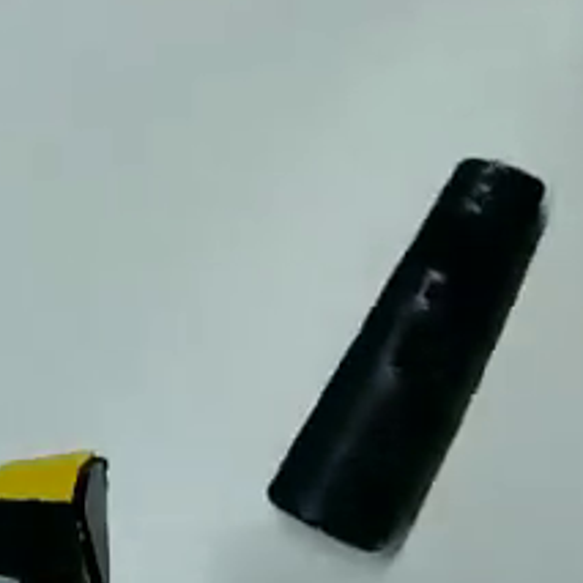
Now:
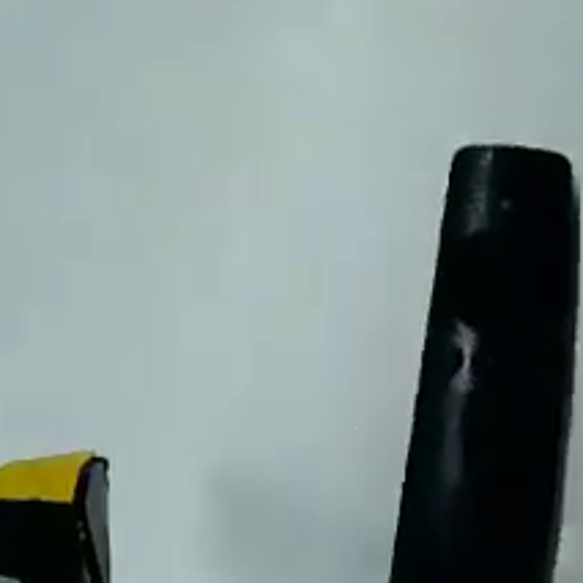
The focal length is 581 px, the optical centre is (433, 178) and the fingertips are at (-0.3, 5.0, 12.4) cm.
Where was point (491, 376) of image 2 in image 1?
[435, 318]
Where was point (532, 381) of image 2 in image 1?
[458, 340]
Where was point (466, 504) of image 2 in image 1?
[383, 402]
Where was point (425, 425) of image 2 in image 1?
[368, 338]
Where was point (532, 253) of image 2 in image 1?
[497, 241]
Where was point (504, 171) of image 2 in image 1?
[499, 179]
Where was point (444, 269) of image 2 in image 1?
[428, 230]
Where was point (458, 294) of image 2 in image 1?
[439, 245]
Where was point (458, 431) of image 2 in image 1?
[394, 349]
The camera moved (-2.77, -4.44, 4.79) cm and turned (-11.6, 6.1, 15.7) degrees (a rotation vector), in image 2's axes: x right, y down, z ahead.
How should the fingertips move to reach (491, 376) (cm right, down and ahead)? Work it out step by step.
Match in image 1: (435, 318)
Lens distortion: small
With the camera's turn undone = (435, 318) rotated by (11.6, -6.1, -15.7) degrees = (395, 202)
Shift in y = 202 - 376 = -174 px
Pixels from centre = 202 - 178 = 24 px
Depth = (focal length * move down - pixels from centre * move ahead) / shift = (581 * (-4.44) - 24 * 4.79) / (-174) = (-2579.64 - 114.96) / (-174) = -2694.6 / (-174) = 15.5 cm
Right of the camera: about 1.6 cm
Down from the camera: about 5.5 cm
From the fingertips = (right, down, depth) - fingertips = (1.6, 5.5, 15.5) - (-0.3, 5.0, 12.4) = (1.9, 0.5, 3.1) cm
Would the fingertips close on that exact spot? no
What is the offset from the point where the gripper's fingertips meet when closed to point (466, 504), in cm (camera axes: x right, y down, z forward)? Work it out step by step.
Match in image 1: (383, 402)
Lens distortion: too large to triangulate
Depth: about 13.0 cm
Right of the camera: about 0.8 cm
Down from the camera: about 8.3 cm
From the fingertips = (right, down, depth) - fingertips = (0.8, 8.3, 13.0) - (-0.3, 5.0, 12.4) = (1.1, 3.3, 0.6) cm
Would the fingertips close on that exact spot? no
